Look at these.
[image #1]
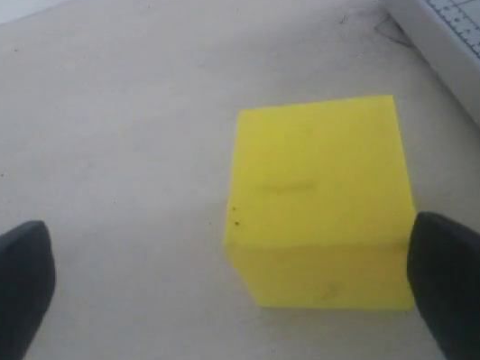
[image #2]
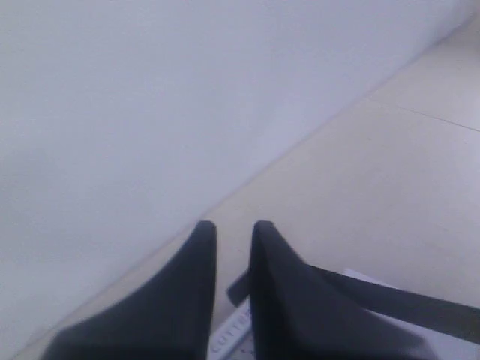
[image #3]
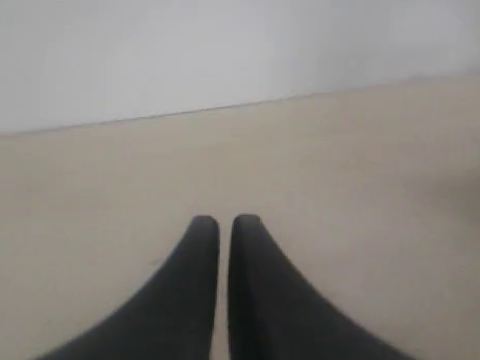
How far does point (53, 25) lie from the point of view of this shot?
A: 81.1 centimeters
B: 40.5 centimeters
B
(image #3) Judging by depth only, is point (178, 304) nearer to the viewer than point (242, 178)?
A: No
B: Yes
B
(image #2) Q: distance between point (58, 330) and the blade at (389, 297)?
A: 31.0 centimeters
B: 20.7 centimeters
A
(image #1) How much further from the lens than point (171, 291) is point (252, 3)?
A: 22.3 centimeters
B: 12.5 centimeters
B
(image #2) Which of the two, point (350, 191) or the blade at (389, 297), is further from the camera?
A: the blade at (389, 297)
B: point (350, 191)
B
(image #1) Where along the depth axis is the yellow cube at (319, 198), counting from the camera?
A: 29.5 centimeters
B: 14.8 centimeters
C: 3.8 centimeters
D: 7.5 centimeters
B
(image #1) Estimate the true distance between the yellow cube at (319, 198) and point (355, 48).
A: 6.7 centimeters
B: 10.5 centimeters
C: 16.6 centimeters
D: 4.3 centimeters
C
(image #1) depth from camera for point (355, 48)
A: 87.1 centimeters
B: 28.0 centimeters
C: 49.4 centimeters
B
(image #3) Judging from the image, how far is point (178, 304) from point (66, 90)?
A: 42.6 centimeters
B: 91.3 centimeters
A
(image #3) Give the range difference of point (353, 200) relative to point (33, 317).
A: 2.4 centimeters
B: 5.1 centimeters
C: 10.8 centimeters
C
